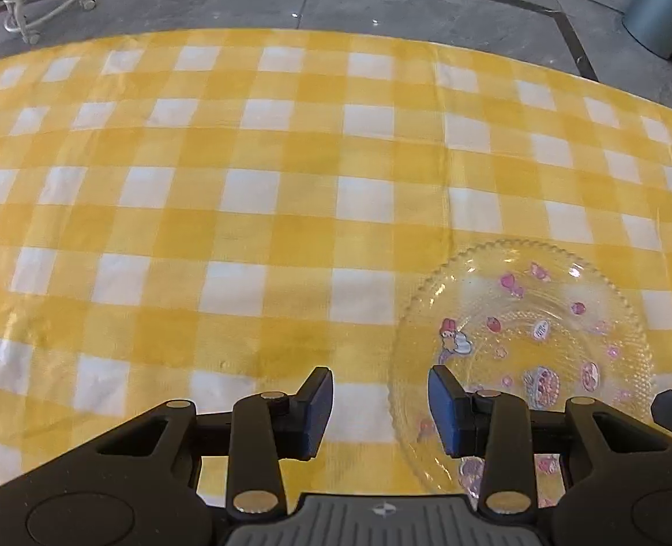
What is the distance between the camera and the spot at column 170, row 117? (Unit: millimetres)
It's 246 millimetres away.
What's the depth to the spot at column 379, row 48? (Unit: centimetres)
The camera is 28.2 centimetres from the spot at column 379, row 48.
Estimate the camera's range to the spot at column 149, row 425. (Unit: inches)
It's 3.5 inches away.
